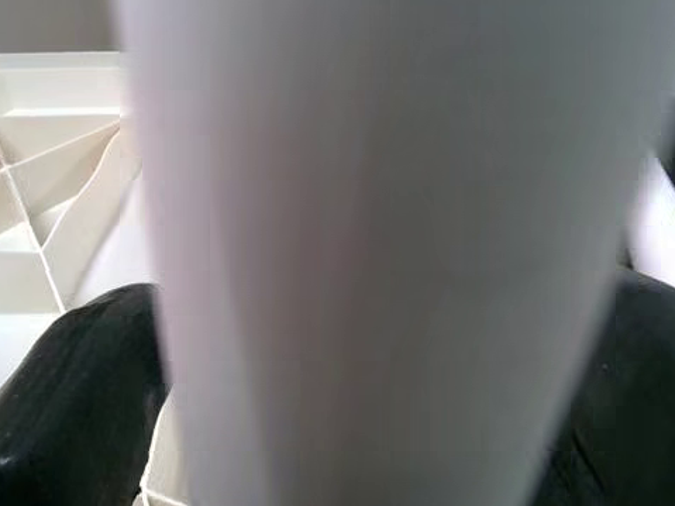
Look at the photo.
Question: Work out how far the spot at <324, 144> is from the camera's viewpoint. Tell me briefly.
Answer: About 5.1cm from the camera.

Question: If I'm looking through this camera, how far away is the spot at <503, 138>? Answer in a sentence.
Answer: The camera is 5.4cm from the spot at <503, 138>.

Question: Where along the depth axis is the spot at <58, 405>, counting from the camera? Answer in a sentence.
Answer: That's 5.9cm.

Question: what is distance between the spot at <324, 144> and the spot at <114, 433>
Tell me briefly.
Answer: Approximately 4.2cm.

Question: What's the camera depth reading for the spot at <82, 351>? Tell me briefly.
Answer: About 6.4cm from the camera.

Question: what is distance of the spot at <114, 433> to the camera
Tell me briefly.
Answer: Maybe 6.5cm.

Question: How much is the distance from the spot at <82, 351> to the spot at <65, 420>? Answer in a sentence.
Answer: It's about 0.8cm.

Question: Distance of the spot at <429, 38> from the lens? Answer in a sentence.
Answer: The camera is 4.7cm from the spot at <429, 38>.

